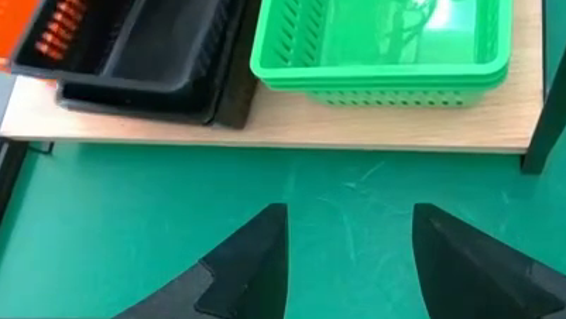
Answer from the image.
3D distance between the spot at pixel (x=188, y=260) and the spot at pixel (x=199, y=179): 2.3 inches.
line length the spot at pixel (x=467, y=195) to the spot at pixel (x=178, y=54): 8.6 inches.
the spot at pixel (x=342, y=161) → the spot at pixel (x=511, y=309) length: 9.8 inches.
the spot at pixel (x=213, y=134) distance to camera: 12.0 inches.
depth to the spot at pixel (x=511, y=309): 2.4 inches.
